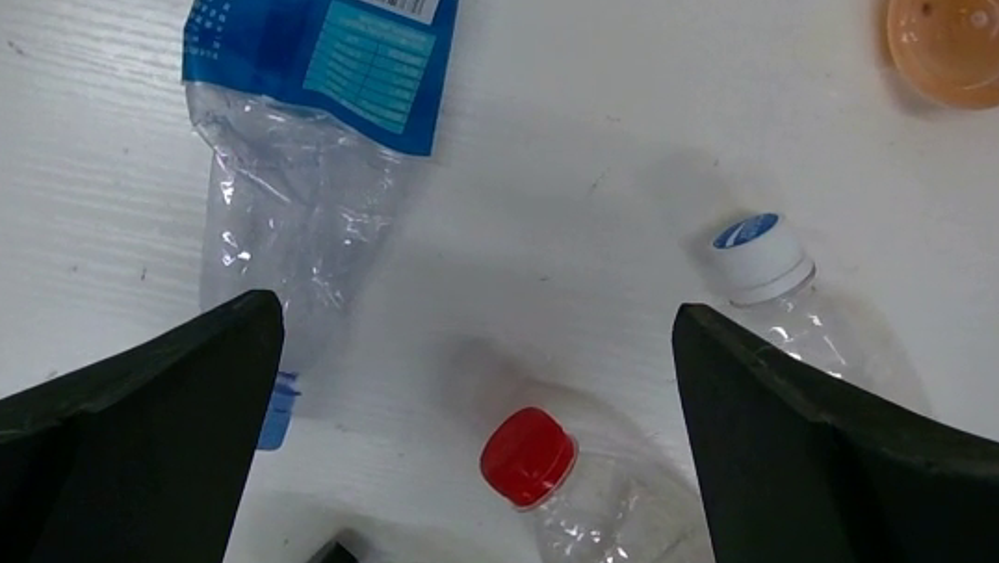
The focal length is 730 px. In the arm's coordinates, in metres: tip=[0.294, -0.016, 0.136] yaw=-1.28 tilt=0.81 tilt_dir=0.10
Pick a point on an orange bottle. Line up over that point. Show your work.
Orange bottle: pixel (992, 13)
Going straight down, the gripper lands at: (423, 243)
Gap right in the image ≈ 0.190 m
Gap up in the image ≈ 0.083 m
Image right, in the arm's axes = (cos(yaw), sin(yaw)) = (cos(-1.28), sin(-1.28)) = (0.287, -0.958)
Image up, in the arm's axes = (-sin(yaw), cos(yaw)) = (0.958, 0.287)
Move = gap right × image right + gap up × image up = 0.190 × (0.287, -0.958) + 0.083 × (0.958, 0.287) = (0.134, -0.158) m
Goal = tip + move = (0.294, -0.016) + (0.134, -0.158) = (0.428, -0.174) m
Distance to move = √(0.134² + (-0.158)²) = 0.207 m
Already lined up (within 0.02 m)? 0.207 ≥ 0.02, so no
